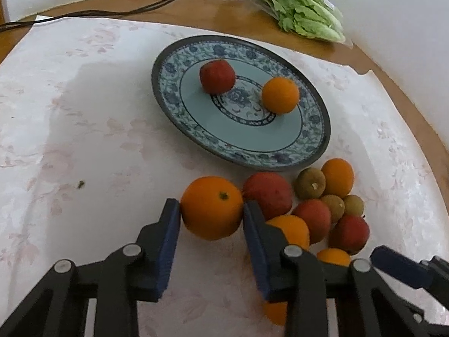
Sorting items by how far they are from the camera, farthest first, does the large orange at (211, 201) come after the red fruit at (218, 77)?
Yes.
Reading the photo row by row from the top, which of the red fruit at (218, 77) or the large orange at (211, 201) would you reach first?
The red fruit.
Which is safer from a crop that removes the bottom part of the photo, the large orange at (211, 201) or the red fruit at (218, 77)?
The red fruit.
